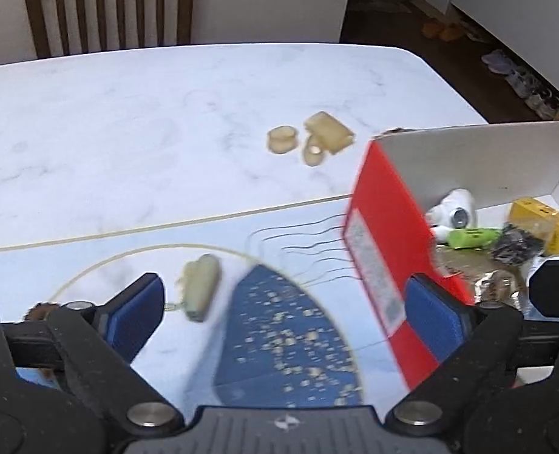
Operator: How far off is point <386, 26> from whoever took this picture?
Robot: approximately 2390 mm
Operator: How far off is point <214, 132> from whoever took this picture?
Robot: approximately 463 mm
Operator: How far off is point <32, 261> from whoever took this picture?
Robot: approximately 336 mm
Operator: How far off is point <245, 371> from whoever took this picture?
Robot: approximately 308 mm
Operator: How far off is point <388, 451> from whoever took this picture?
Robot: approximately 56 mm
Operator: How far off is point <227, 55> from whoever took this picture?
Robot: approximately 562 mm
